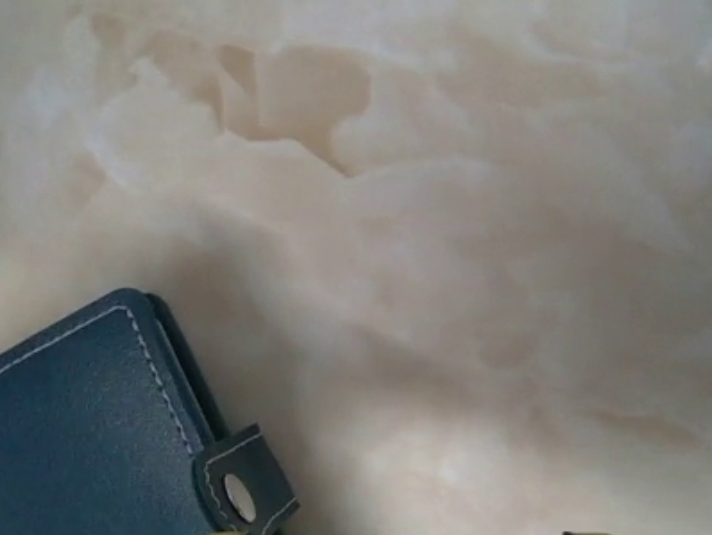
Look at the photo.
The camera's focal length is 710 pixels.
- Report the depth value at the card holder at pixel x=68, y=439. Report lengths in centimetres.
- 15.1 centimetres
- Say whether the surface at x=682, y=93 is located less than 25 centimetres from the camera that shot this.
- yes
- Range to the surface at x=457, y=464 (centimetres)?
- 15.9 centimetres
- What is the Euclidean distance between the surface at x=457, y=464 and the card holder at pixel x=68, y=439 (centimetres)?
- 8.5 centimetres
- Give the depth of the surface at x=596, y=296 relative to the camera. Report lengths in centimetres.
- 15.4 centimetres
